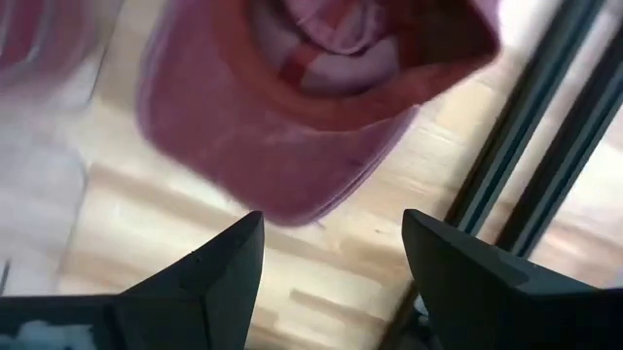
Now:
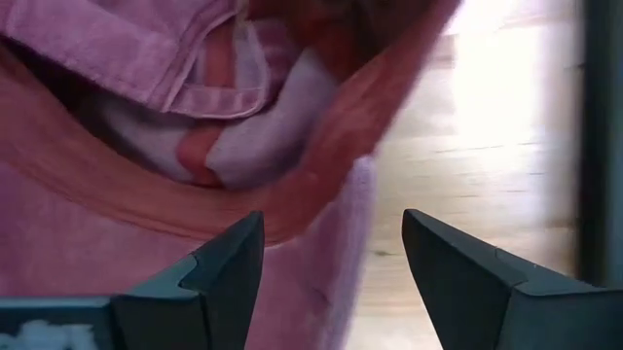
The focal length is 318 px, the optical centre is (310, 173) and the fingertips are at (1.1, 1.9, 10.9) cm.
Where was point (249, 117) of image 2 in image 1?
[340, 54]
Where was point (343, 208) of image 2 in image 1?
[394, 123]
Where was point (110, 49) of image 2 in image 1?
out of view
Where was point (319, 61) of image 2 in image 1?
[397, 47]
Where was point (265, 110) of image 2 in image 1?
[351, 56]
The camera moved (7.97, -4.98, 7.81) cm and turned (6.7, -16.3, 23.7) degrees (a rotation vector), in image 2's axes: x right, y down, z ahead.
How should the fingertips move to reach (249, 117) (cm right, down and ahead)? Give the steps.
In image 1: (340, 54)
Lens distortion: small
Without the rotation = (340, 54) rotated by (-6.7, 16.3, -23.7) degrees = (386, 69)
Disparity in x = 386 - 249 = 137 px
Pixels from centre = 386 - 310 = 76 px
Depth = (focal length * move right - pixels from centre * move ahead) / disparity = (318 * 7.97 - 76 * 7.81) / 137 = (2534.46 - 593.56) / 137 = 1940.9 / 137 = 14.2 cm
Right of the camera = (x - centre x) * depth / focal length = (249 - 310) * 14.2 / 318 = -2.7 cm
Down from the camera = (y - centre y) * depth / focal length = (117 - 173) * 14.2 / 318 = -2.5 cm
Offset = (right, down, depth) - fingertips = (-2.7, -2.5, 14.2) - (1.1, 1.9, 10.9) = (-3.8, -4.4, 3.3) cm
Would the fingertips close on that exact spot? no
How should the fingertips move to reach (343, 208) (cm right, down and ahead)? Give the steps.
In image 1: (394, 123)
Lens distortion: small
Without the rotation = (394, 123) rotated by (-6.7, 16.3, -23.7) degrees = (473, 104)
Disparity in x = 473 - 343 = 130 px
Pixels from centre = 473 - 310 = 163 px
Depth = (focal length * move right - pixels from centre * move ahead) / disparity = (318 * 7.97 - 163 * 7.81) / 130 = (2534.46 - 1273.03) / 130 = 1261.43 / 130 = 9.7 cm
Right of the camera = (x - centre x) * depth / focal length = (343 - 310) * 9.7 / 318 = 1.0 cm
Down from the camera = (y - centre y) * depth / focal length = (208 - 173) * 9.7 / 318 = 1.1 cm
Offset = (right, down, depth) - fingertips = (1.0, 1.1, 9.7) - (1.1, 1.9, 10.9) = (-0.1, -0.8, -1.2) cm
Would the fingertips close on that exact spot? maybe
